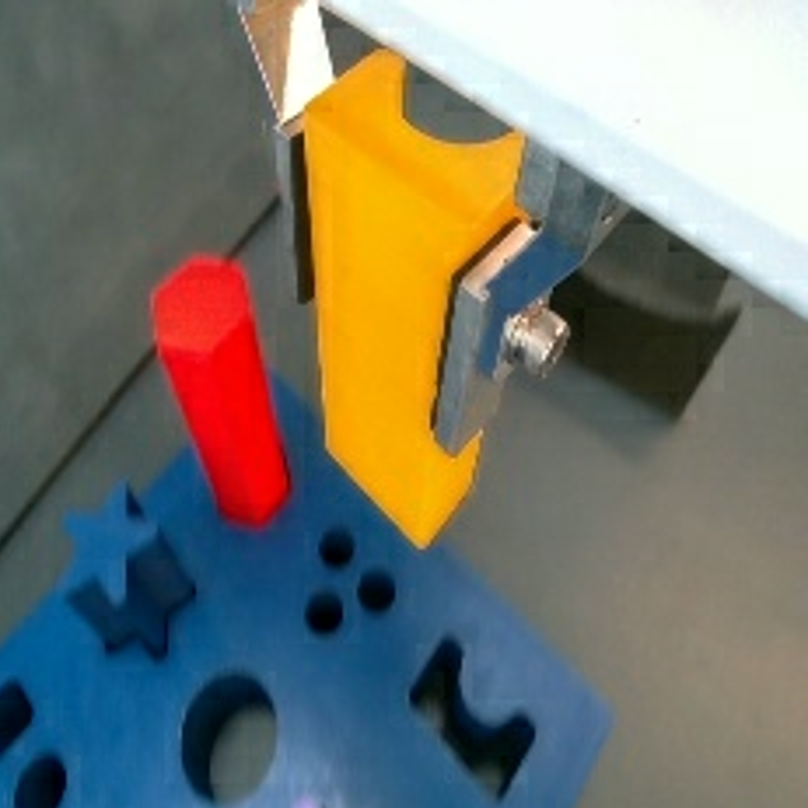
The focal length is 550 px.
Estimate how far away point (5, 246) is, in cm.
33.9
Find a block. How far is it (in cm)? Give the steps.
Location: (208, 337)
Edge pixels: (180, 401), (265, 383)
Apparent size = √((265 − 180)² + (401 − 383)²) = 87 px
Physical size ≈ 3.5 cm
Distance from the camera = focal length × physical size / apparent size = 550 × 3.5 / 87 = 22.1 cm
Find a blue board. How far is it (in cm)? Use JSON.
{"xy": [236, 620], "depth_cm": 26.3}
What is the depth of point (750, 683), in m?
0.287
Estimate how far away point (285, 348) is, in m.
0.398
